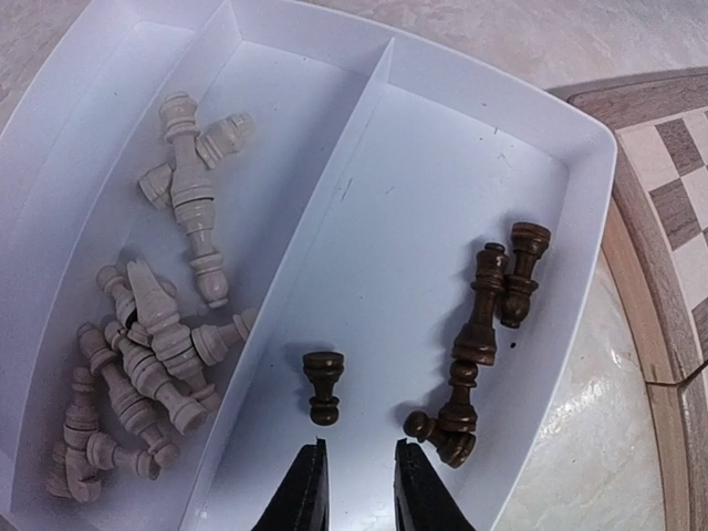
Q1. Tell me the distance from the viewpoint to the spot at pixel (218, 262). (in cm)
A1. approx. 14.6 cm

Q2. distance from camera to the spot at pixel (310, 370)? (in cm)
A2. approx. 13.8 cm

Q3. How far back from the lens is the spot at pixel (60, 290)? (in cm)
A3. approx. 12.2 cm

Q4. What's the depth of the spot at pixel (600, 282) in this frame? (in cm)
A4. approx. 16.2 cm

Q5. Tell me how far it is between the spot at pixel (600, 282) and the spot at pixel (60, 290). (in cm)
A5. approx. 23.5 cm

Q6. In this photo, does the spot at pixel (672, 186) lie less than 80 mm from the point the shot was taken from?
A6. nope

